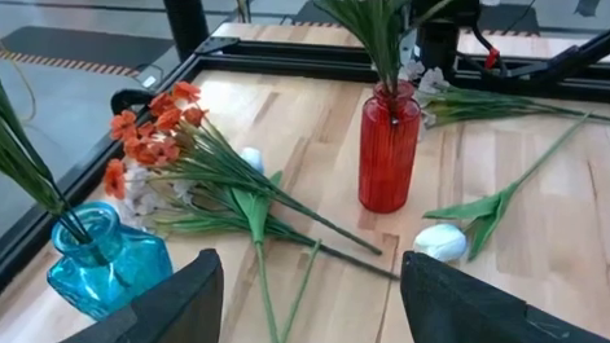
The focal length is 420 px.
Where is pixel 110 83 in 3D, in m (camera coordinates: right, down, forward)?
(-1.136, -0.514, 2.398)

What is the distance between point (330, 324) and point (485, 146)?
29.5cm

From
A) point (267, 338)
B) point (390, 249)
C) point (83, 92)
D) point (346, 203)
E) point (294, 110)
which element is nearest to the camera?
point (267, 338)

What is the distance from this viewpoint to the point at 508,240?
16.05 inches

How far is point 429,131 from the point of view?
1.769 ft

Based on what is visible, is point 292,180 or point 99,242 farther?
point 292,180

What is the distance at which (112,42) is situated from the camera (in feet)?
9.181

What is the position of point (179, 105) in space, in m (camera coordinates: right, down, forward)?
(-0.152, -0.079, 0.501)

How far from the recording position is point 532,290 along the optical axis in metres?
0.366

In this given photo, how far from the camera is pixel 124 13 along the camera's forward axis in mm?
3143

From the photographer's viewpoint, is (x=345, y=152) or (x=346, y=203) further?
(x=345, y=152)

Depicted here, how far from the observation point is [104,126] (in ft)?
6.855

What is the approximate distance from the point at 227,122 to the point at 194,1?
106.3 centimetres

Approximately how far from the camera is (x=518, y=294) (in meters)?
0.363

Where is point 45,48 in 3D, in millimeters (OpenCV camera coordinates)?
(-1779, -846, 2789)

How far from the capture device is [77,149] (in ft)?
6.406

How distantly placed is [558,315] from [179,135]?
0.395 meters

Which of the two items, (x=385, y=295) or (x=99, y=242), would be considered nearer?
(x=99, y=242)

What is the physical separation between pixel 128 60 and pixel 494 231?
103.97 inches

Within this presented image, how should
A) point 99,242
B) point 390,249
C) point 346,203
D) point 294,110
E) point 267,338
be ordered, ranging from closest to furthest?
point 99,242, point 267,338, point 390,249, point 346,203, point 294,110

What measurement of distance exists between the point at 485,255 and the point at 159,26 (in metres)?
3.004

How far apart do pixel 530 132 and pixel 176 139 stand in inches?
16.51

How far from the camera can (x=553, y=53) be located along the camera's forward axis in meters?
0.645
